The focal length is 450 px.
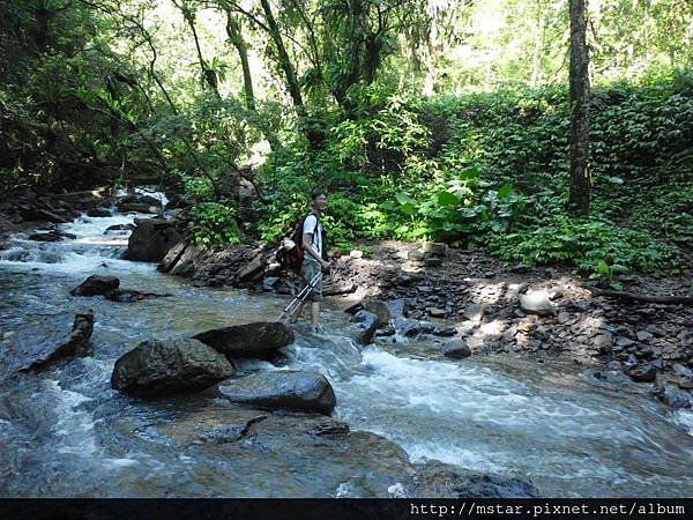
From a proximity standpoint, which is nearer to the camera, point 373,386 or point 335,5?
point 373,386

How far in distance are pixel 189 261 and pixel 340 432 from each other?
335 inches

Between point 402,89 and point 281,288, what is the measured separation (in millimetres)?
9218

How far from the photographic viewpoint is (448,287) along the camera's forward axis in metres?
9.24

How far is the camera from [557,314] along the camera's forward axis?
7613 millimetres

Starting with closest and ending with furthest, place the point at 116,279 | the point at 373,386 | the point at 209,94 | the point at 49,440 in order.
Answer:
the point at 49,440, the point at 373,386, the point at 116,279, the point at 209,94

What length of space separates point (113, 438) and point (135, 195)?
17.7 metres

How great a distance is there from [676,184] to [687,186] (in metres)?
0.27

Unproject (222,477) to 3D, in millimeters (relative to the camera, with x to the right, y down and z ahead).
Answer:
(-941, 1650, 3385)

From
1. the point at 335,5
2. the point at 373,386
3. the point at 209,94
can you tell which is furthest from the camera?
the point at 335,5

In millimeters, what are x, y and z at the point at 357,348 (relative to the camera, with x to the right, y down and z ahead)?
(173, 1390, 7027)

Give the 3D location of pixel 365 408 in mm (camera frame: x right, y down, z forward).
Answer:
(220, 1717, 5168)

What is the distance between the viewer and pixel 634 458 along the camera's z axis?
4.33 m

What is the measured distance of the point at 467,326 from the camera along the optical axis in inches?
319

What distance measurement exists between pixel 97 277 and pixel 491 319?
24.7 ft

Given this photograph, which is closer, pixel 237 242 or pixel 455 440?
pixel 455 440

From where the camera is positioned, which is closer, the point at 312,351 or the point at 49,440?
the point at 49,440

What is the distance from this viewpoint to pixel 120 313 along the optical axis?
7.56 m

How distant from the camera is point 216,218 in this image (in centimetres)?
1241

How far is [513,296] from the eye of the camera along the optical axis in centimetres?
836

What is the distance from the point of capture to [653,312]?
7.06 m

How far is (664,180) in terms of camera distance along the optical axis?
36.3ft

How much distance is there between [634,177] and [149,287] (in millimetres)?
12332
